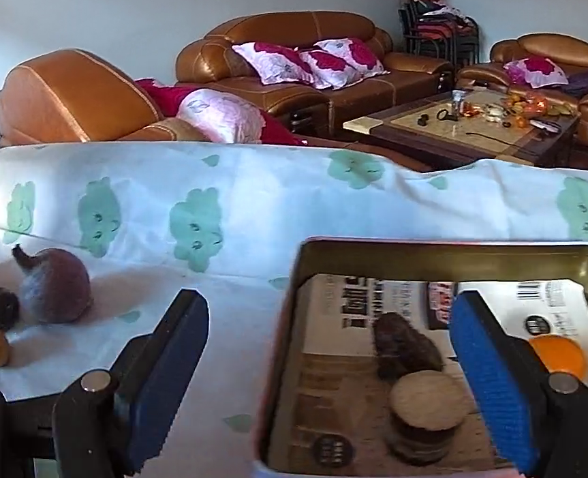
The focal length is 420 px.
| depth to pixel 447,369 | 0.204 m |
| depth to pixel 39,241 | 0.311 m |
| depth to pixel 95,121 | 1.036 m |
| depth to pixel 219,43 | 2.352 m |
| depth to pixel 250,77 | 2.319 m |
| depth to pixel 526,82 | 2.772 m |
